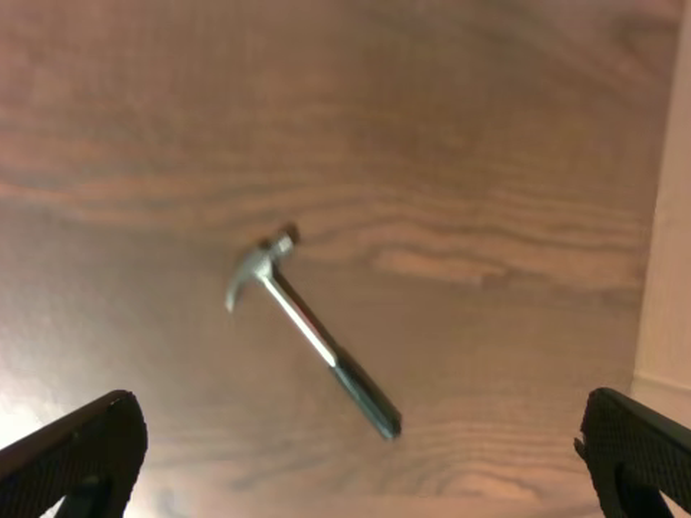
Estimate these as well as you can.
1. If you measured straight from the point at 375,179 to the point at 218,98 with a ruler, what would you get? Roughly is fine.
130 millimeters.
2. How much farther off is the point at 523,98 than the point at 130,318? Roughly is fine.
74 millimeters.
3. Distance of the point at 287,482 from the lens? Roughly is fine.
354 millimeters.
